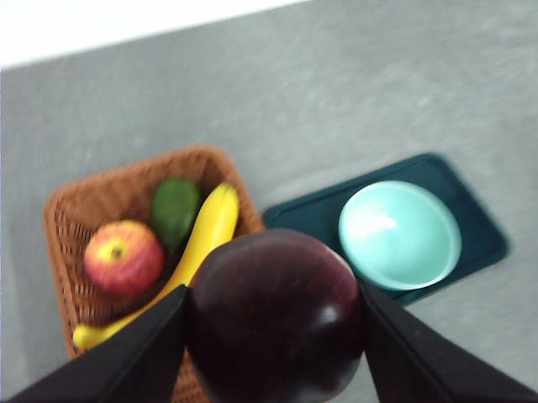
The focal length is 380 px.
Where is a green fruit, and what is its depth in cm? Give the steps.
Position in the image: (174, 211)
Endpoints: (160, 241), (185, 178)
Size in pixels = sqrt((185 - 160)**2 + (241 - 178)**2) = 68 px
True size ~ 7.0 cm
Depth = focal length * true size / size in pixels = 380 * 7.0 / 68 = 39.1 cm
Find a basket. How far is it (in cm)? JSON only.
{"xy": [76, 202], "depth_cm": 39.7}
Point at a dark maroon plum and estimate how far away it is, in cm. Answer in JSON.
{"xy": [276, 317], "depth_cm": 9.5}
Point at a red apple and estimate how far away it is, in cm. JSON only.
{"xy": [123, 256], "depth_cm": 34.8}
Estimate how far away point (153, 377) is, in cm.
9.1
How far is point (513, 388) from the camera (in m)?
0.068
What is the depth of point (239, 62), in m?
0.587
